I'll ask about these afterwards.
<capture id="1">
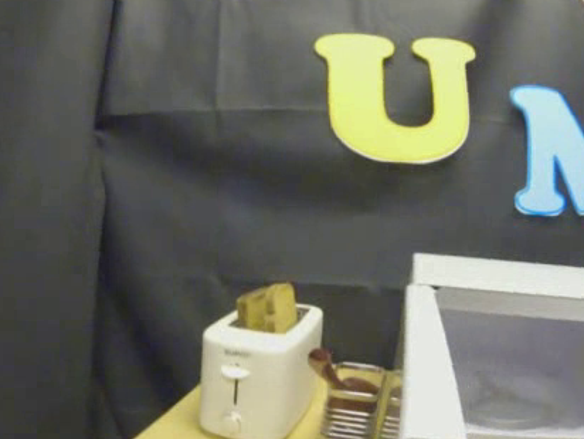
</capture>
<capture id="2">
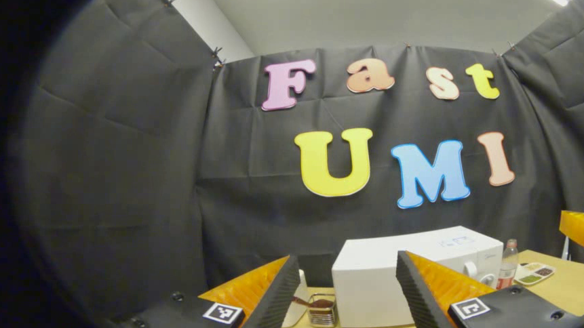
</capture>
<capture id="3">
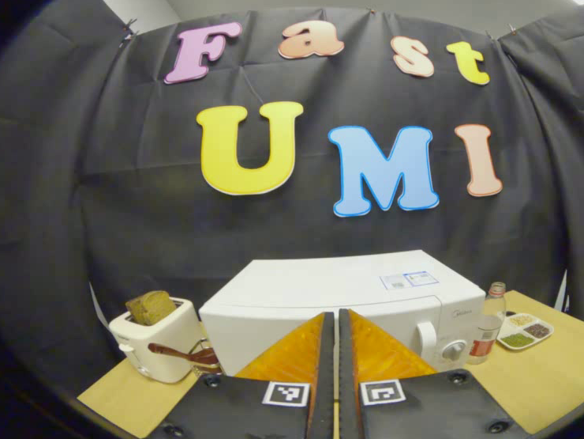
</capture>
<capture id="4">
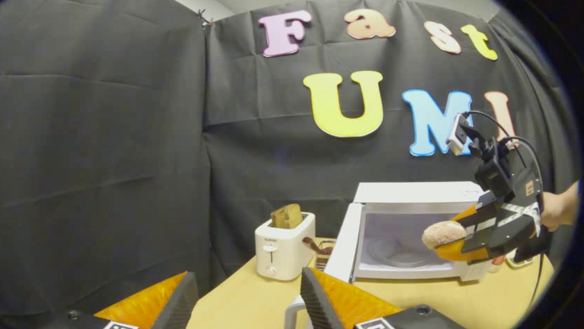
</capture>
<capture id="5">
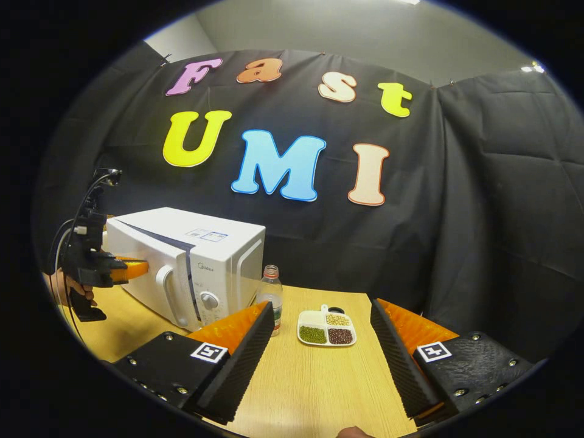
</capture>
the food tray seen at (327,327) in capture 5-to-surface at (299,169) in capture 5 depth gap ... 307 millimetres
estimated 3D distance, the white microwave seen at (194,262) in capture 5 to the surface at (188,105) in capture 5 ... 920 millimetres
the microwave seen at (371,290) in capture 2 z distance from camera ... 400 millimetres
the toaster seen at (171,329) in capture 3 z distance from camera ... 461 millimetres
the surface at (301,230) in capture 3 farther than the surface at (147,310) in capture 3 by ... 330 millimetres
